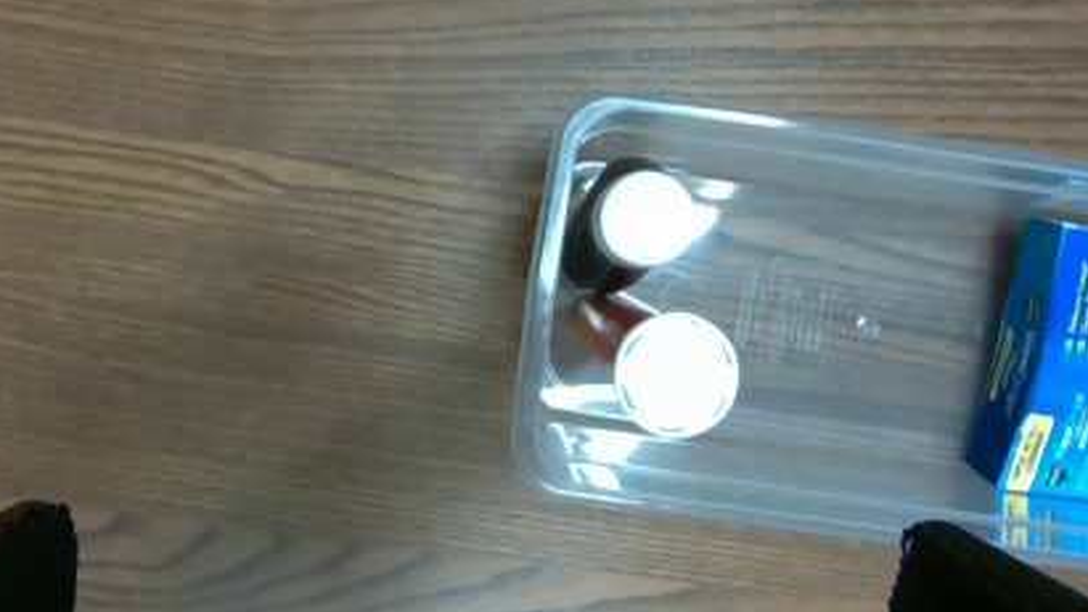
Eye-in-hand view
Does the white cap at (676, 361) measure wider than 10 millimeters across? Yep
